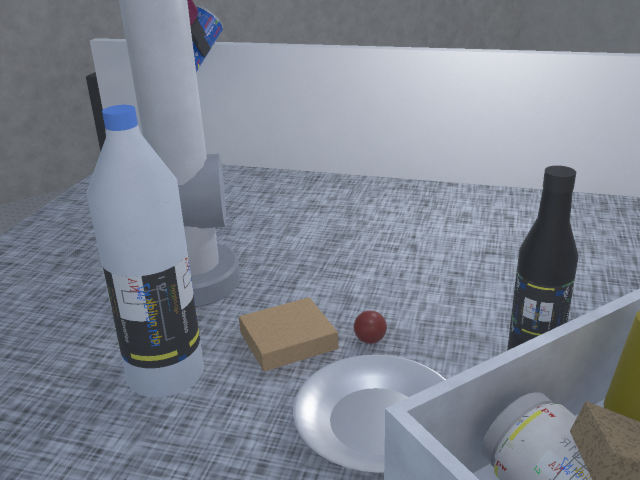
- So how far away from us is the ball at <370, 327> in this picture, in cm? Round it.
= 79
- Could you estimate how far the jar at <534, 442> is from the camera, in cm? Round it.
= 54
- Give me the range from the camera to the bottle at <546, 262>. I need it in cm. Round it.
= 69
- Report the point-to-point distance between the jar at <534, 442> and the point at <179, 361>. I need it in cm. Round it.
= 38
- From the camera, how far is the box at <288, 333>, in cm? Round it.
= 79
- Camera-to-point at <385, 210> range, in cm? Round it.
= 113
- How far does the point at <628, 329> lie from the point of view of this shot, in cm? Round it.
= 68
